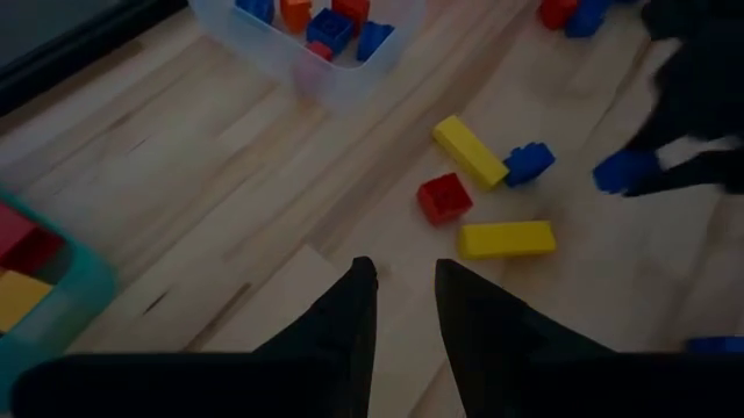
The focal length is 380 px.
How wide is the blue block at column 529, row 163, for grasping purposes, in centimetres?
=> 3.9 cm wide.
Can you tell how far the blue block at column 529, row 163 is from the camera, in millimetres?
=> Close to 309 mm.
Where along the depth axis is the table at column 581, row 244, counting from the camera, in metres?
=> 0.323 m from the camera.
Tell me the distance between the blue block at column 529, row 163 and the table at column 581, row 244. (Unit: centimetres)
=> Roughly 8.7 cm in a straight line.
